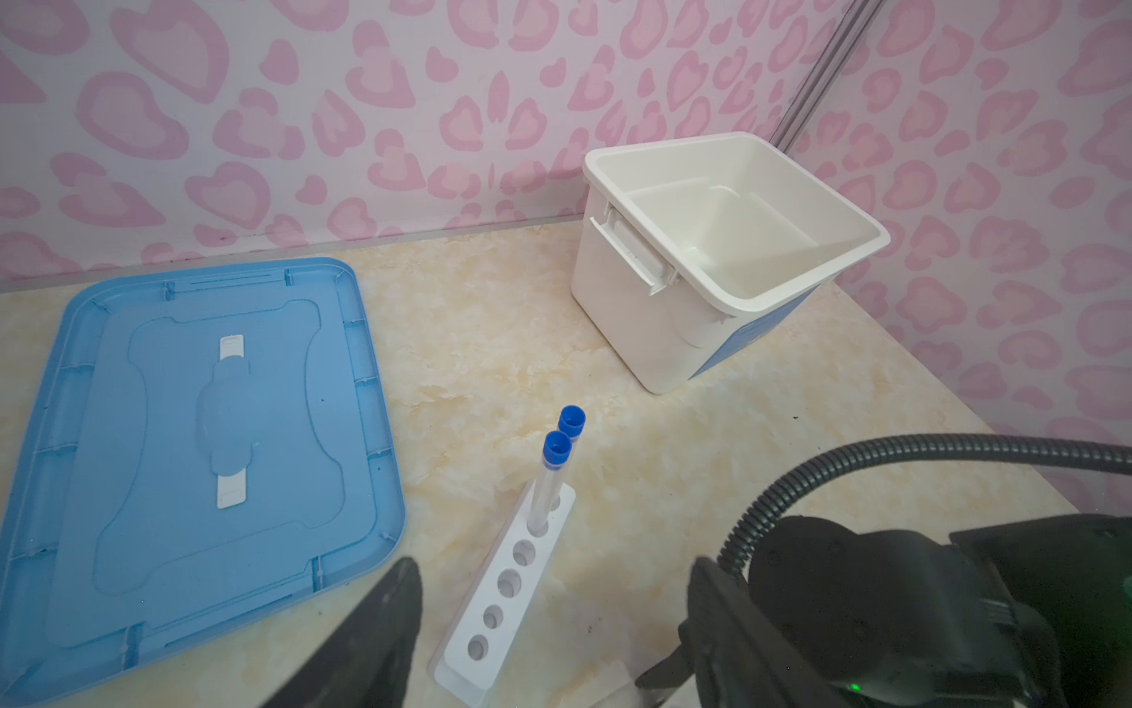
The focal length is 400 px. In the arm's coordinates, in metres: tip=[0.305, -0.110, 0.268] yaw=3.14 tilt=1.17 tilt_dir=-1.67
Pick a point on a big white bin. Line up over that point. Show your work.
Big white bin: pixel (618, 319)
Where the gripper would land: (476, 662)
Offset right in the image ≈ 0.133 m
Offset up in the image ≈ 0.304 m
Image right, in the arm's axes = (cos(yaw), sin(yaw)) = (cos(3.14), sin(3.14)) = (-1.000, 0.002)
Image up, in the arm's axes = (-sin(yaw), cos(yaw)) = (-0.002, -1.000)
Move = offset right * image right + offset up * image up = 0.133 * (-1.000, 0.002) + 0.304 * (-0.002, -1.000) = (-0.134, -0.304) m
Goal = tip + move = (0.305, -0.110) + (-0.134, -0.304) = (0.171, -0.414) m
Length of the move = sqrt((-0.134)^2 + (-0.304)^2) = 0.332 m
Lined up to begin with (within 0.02 m)? 0.332 >= 0.02, so no
